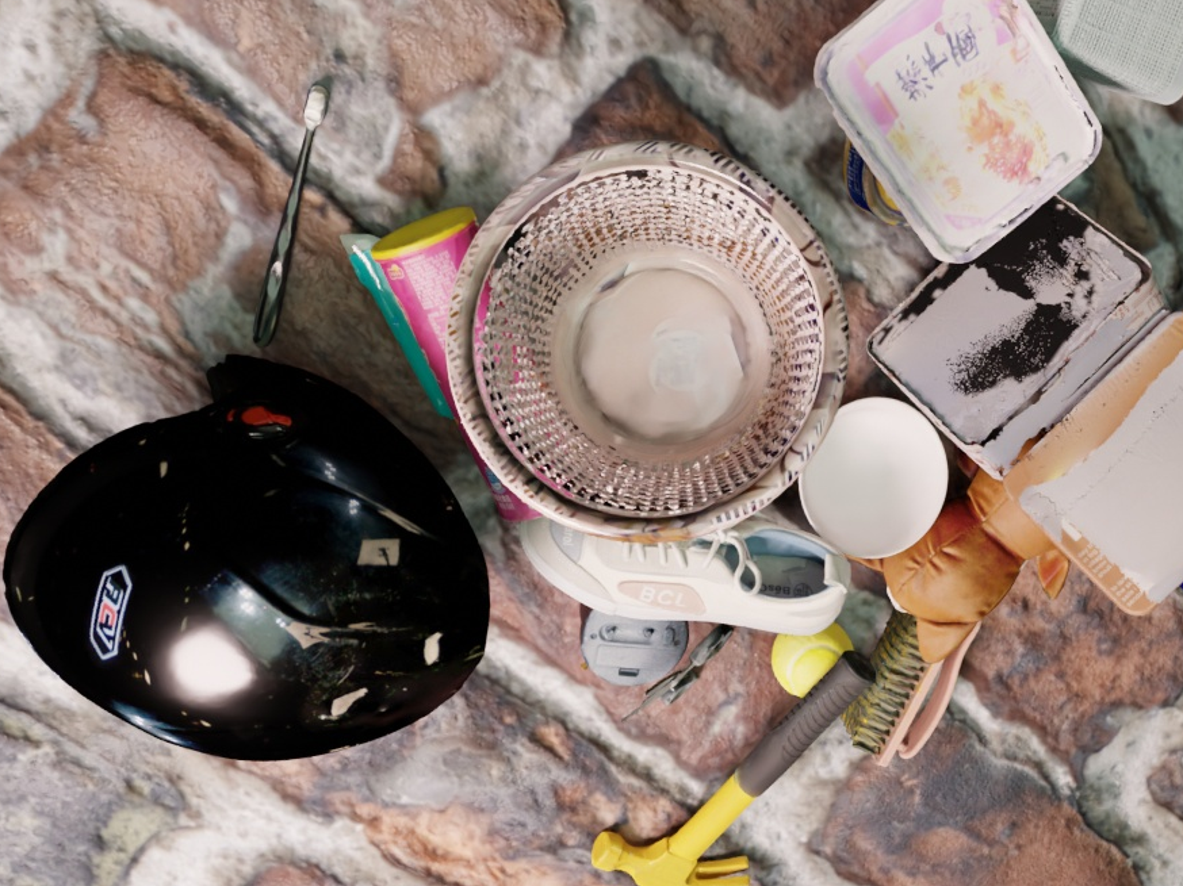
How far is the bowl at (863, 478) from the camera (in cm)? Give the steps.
Opposite edges: (873, 397), (873, 560)
Physical span across the view ≈ 12.2 cm
Apparent span = 560 - 397 = 163 px
Focal length ≈ 1240 px
Distance from the camera = focal length · physical span / apparent span = 1240 · 12.2 / 163 = 92.8 cm
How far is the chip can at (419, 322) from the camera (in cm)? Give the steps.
Opposite edges: (435, 213), (510, 521)
Physical span across the view ≈ 21.7 cm
Apparent span = √((510 - 435)² + (521 - 213)²) = 317 px
Distance from the camera = focal length · physical span / apparent span = 1240 · 21.7 / 317 = 84.9 cm
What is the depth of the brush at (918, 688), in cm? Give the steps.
Opposite edges: (853, 743), (977, 629)
Physical span across the view ≈ 13.8 cm
Apparent span = √((977 - 853)² + (743 - 629)²) = 168 px
Distance from the camera = focal length · physical span / apparent span = 1240 · 13.8 / 168 = 101.9 cm
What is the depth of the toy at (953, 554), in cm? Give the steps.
Opposite edges: (920, 649), (1056, 545)
Physical span across the view ≈ 13.2 cm
Apparent span = √((1056 - 920)² + (649 - 545)²) = 171 px
Distance from the camera = focal length · physical span / apparent span = 1240 · 13.2 / 171 = 95.7 cm
